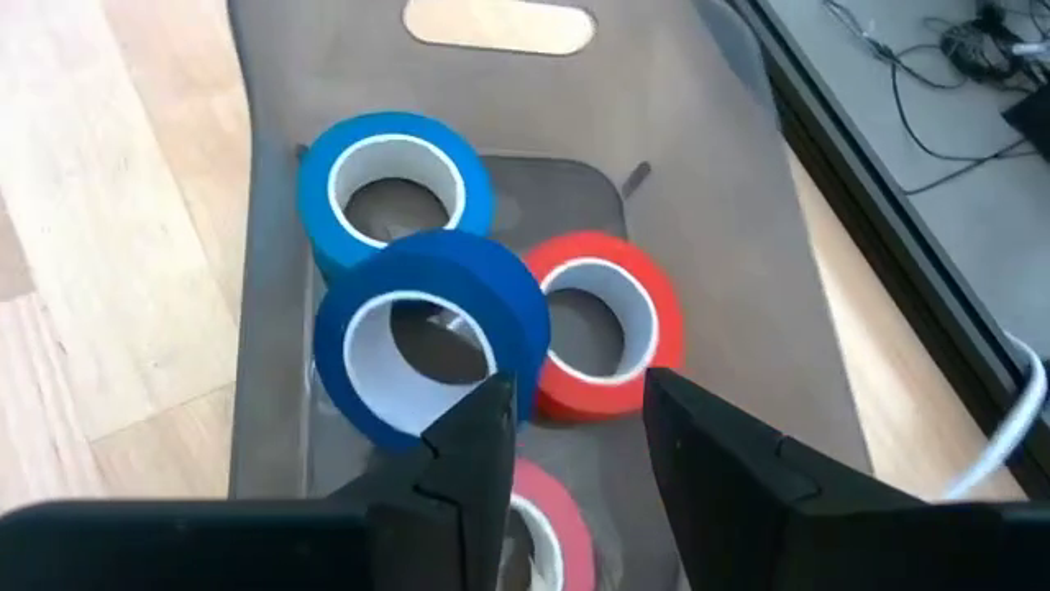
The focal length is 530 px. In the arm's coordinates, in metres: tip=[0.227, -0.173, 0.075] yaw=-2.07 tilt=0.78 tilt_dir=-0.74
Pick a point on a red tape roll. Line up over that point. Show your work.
Red tape roll: pixel (542, 501)
Spot straight below the gripper: (504, 439)
Gap right in the image ≈ 0.006 m
Gap up in the image ≈ -0.021 m
Image right, in the arm's axes = (cos(yaw), sin(yaw)) = (cos(-2.07), sin(-2.07)) = (-0.479, -0.878)
Image up, in the arm's axes = (-sin(yaw), cos(yaw)) = (0.878, -0.479)
Move = gap right × image right + gap up × image up = 0.006 × (-0.479, -0.878) + (-0.021) × (0.878, -0.479) = (-0.021, 0.005) m
New position = tip + move = (0.227, -0.173) + (-0.021, 0.005) = (0.206, -0.168) m
Length of the move = √((-0.021)² + 0.005²) = 0.022 m
Lined up before the move (within 0.02 m)? 0.022 ≥ 0.02, so no
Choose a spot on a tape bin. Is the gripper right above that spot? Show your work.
Tape bin: pixel (620, 130)
Spot straight below the gripper: (504, 439)
Gap right in the image ≈ 0.049 m
Gap up in the image ≈ 0.134 m
Image right, in the arm's axes = (cos(yaw), sin(yaw)) = (cos(-2.07), sin(-2.07)) = (-0.479, -0.878)
Image up, in the arm's axes = (-sin(yaw), cos(yaw)) = (0.878, -0.479)
Move = gap right × image right + gap up × image up = 0.049 × (-0.479, -0.878) + 0.134 × (0.878, -0.479) = (0.094, -0.107) m
New position = tip + move = (0.227, -0.173) + (0.094, -0.107) = (0.321, -0.280) m
Length of the move = √(0.094² + (-0.107)²) = 0.142 m
Lined up (within 0.02 m)? 0.142 ≥ 0.02, so no
